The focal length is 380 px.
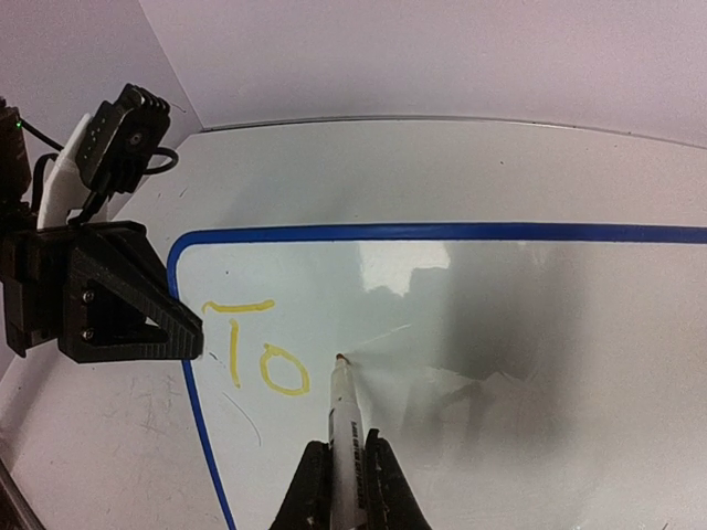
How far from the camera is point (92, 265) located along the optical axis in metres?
0.152

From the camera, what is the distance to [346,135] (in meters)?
0.565

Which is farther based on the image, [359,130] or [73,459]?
[359,130]

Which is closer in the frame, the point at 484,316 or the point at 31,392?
the point at 484,316

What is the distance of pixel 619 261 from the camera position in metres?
0.101

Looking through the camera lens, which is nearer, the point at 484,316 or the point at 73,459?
the point at 484,316

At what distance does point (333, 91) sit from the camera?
24.35 inches

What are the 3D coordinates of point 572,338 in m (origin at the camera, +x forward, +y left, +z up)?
(0.114, -0.079, -0.025)

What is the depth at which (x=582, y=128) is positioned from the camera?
477mm

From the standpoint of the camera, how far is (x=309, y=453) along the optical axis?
0.275 ft

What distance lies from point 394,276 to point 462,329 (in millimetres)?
30

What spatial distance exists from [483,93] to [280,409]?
0.534 m

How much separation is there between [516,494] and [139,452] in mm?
335

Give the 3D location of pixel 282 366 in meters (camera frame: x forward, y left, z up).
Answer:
(0.151, 0.026, -0.041)

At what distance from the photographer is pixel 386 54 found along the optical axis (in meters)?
0.524

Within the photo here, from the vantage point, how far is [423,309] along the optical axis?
0.429ft

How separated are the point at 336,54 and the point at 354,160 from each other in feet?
0.676

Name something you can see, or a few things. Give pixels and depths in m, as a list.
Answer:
- marker (345, 420): 0.102 m
